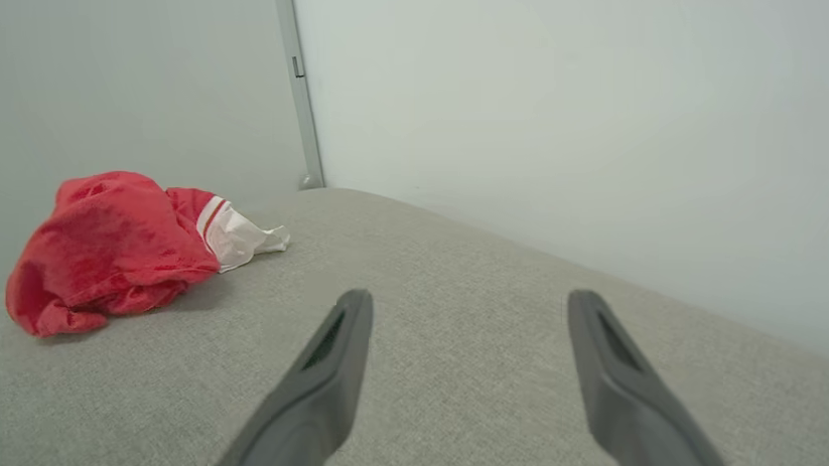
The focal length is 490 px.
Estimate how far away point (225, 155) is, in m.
0.869
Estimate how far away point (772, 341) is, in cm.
36.8
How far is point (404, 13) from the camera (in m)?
0.710
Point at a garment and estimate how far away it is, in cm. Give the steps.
Location: (124, 251)
Edges: (7, 281), (231, 203)
Size in pixels = sqrt((231 - 7)^2 + (281 - 203)^2) = 237 px
True size ≈ 19.1 cm
Distance = focal length * true size / size in pixels = 490 * 19.1 / 237 = 39.5 cm
